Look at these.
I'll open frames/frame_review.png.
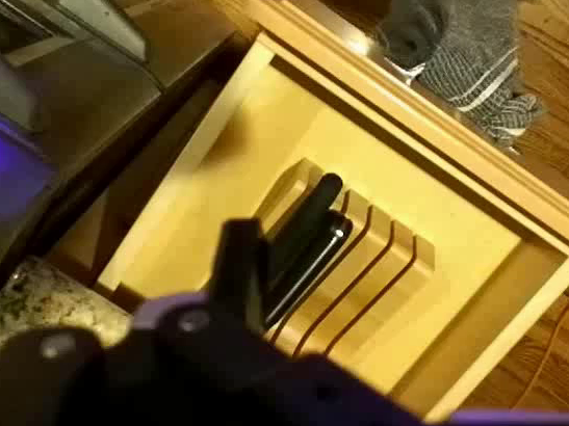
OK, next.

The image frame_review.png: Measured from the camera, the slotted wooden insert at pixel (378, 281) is 24 inches away.
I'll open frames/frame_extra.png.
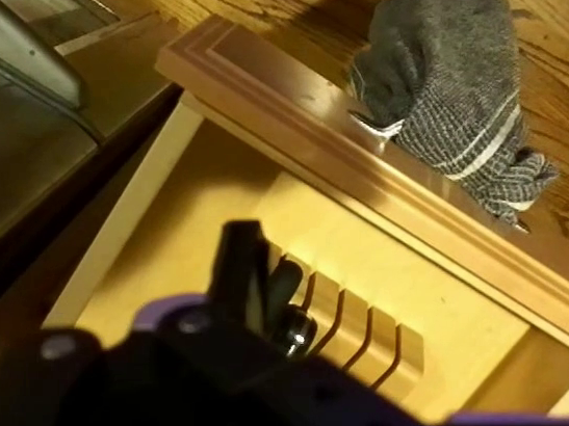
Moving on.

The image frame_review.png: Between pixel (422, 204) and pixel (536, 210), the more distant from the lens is pixel (422, 204).
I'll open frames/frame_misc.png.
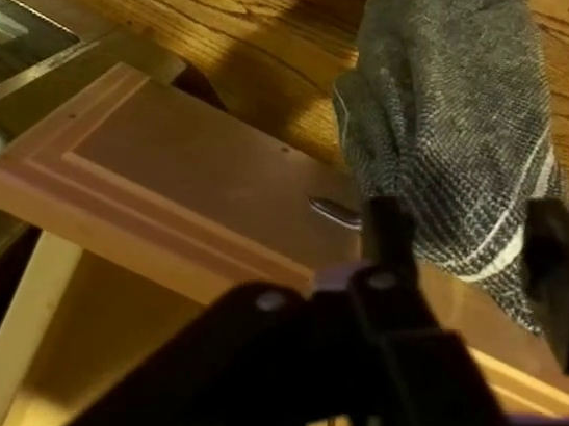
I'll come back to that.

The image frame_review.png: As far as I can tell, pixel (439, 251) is 24 inches from the camera.
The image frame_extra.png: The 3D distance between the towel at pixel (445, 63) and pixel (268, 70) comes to 5 inches.
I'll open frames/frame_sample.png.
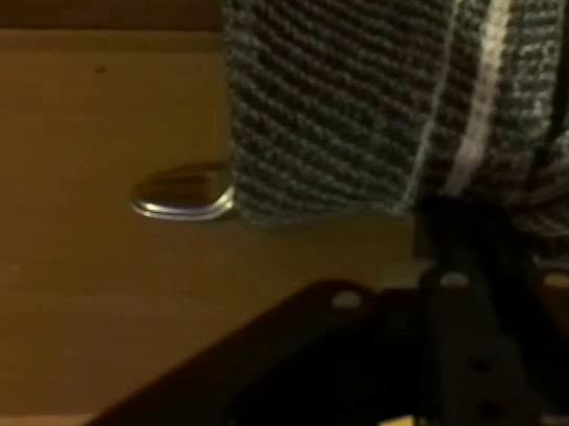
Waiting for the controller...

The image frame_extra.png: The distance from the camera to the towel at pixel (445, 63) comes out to 19 inches.
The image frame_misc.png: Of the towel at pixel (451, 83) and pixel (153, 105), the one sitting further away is the towel at pixel (451, 83).
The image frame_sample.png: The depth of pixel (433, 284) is 5 inches.
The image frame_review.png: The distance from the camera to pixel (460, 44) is 21 inches.
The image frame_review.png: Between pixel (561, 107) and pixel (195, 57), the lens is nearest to pixel (195, 57).
